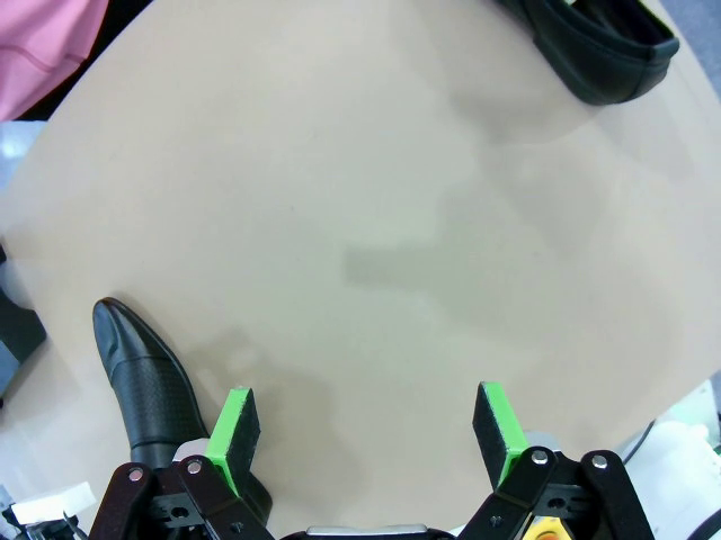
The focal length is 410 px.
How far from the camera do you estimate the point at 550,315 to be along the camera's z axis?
0.983 ft

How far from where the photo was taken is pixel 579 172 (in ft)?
0.900

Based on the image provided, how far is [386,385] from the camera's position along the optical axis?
0.331m

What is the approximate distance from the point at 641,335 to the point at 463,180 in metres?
0.205

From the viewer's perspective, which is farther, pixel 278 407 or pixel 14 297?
pixel 14 297

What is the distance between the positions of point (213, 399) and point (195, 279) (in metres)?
0.117

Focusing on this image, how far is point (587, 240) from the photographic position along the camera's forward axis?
283 mm

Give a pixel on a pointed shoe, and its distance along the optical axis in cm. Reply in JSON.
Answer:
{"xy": [148, 377], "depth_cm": 32.0}

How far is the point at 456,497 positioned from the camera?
345 mm

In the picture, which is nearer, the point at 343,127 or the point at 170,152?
the point at 343,127

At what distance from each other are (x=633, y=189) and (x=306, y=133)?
263 mm

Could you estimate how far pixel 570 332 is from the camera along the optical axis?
299 millimetres

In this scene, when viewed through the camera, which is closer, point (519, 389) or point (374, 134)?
point (374, 134)

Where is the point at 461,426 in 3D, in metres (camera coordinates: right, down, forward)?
(0.087, 0.128, 0.329)

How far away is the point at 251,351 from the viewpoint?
34.3 centimetres

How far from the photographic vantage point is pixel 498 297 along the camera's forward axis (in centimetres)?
30.3

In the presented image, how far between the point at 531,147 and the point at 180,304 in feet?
1.056

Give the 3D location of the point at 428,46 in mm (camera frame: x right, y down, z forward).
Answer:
(52, -176, 273)
